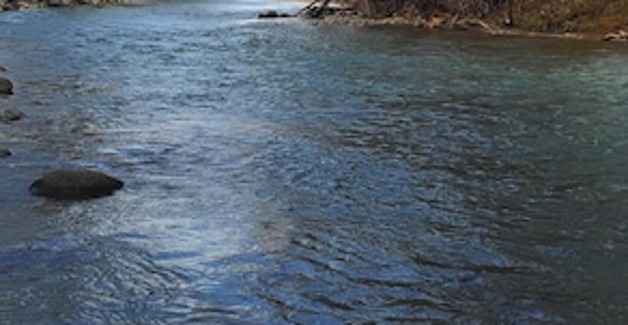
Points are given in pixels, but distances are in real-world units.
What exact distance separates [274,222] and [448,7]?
25176 millimetres

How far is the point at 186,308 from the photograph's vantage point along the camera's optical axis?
6.18m

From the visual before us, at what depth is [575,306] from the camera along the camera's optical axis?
19.8 feet

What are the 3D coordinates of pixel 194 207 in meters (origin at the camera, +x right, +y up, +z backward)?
(-1.04, -0.39, -8.69)

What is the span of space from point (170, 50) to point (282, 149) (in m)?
13.8

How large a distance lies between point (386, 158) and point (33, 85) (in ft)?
29.0

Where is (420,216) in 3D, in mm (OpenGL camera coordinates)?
(886, -446, -8299)

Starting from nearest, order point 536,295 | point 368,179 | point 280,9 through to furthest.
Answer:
point 536,295 → point 368,179 → point 280,9

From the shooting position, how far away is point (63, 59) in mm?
22251

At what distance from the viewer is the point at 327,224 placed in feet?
26.6

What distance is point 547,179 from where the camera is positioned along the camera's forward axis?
939cm

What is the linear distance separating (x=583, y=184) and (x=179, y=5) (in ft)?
161

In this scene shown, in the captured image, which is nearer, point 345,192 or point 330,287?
point 330,287

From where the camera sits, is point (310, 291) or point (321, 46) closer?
point (310, 291)

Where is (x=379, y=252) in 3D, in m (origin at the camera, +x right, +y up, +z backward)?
(0.48, -0.66, -7.28)

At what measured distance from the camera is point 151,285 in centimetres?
663

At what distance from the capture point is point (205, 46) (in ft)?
83.8

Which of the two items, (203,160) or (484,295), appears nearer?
(484,295)

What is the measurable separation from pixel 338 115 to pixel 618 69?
265 inches

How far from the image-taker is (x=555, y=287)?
640cm

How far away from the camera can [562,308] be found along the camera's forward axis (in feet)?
19.7

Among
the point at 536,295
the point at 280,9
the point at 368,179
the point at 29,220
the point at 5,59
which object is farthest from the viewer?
the point at 280,9

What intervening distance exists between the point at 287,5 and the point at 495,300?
4834 cm
